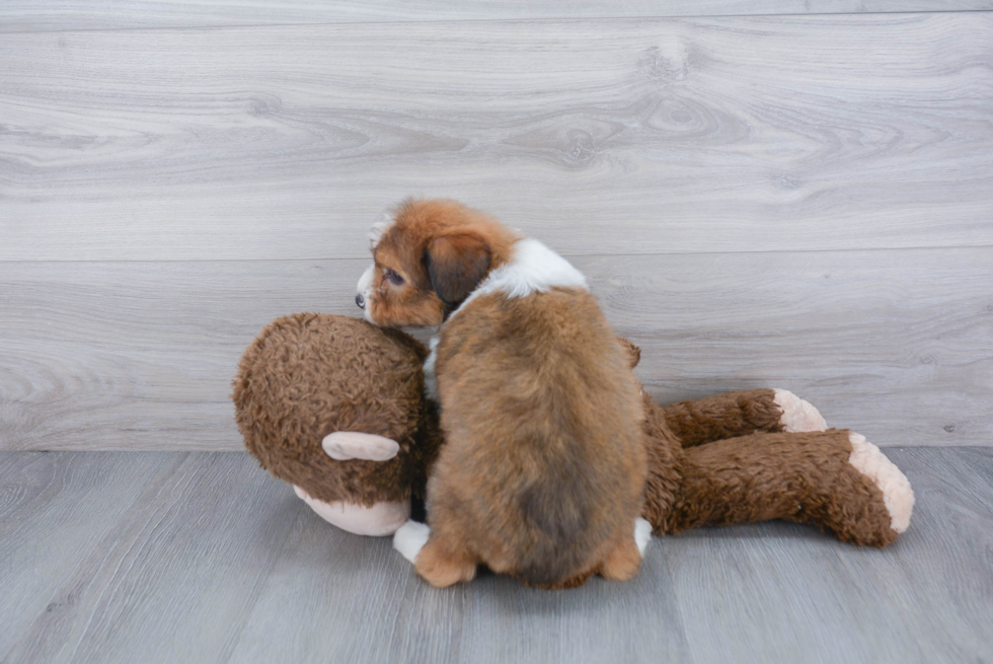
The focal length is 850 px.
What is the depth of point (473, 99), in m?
0.65
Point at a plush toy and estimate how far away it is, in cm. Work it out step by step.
Location: (395, 441)
Opposite edges: (233, 395), (912, 492)
Size in the image = √((912 − 233)² + (492 − 395)²) = 686 px
Real size ≈ 48.0 cm
Distance = focal length × real size / size in the image = 850 × 48.0 / 686 = 59.5 cm
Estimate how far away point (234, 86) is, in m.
0.66
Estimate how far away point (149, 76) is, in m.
0.66
